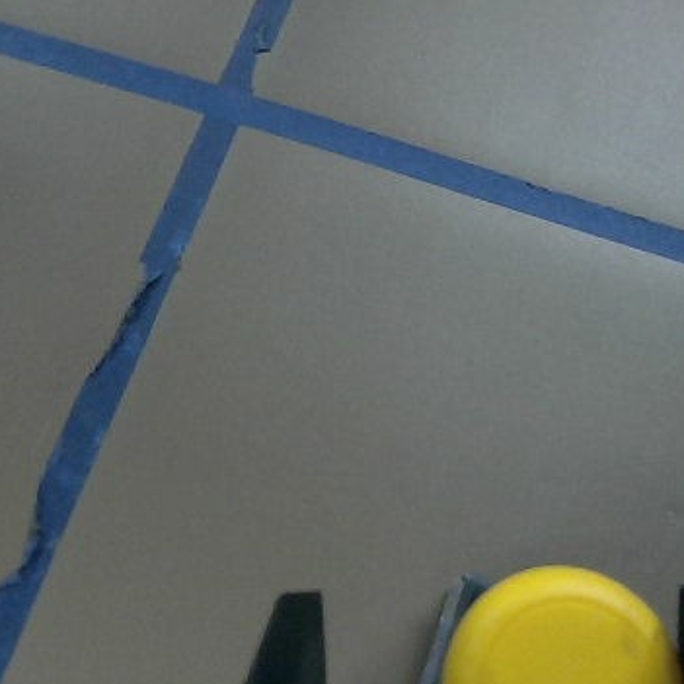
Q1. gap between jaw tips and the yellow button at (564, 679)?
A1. 2.2 centimeters.

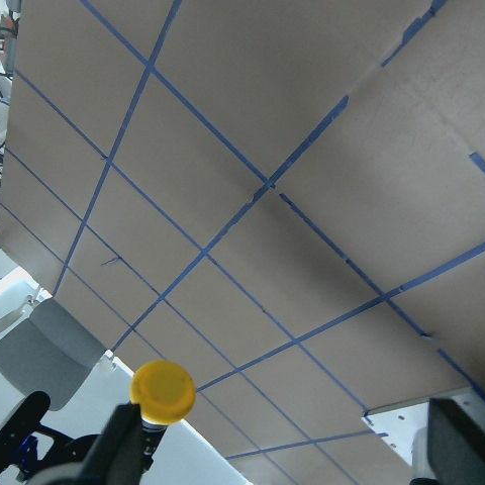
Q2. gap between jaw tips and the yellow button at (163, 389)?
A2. 19.6 centimeters.

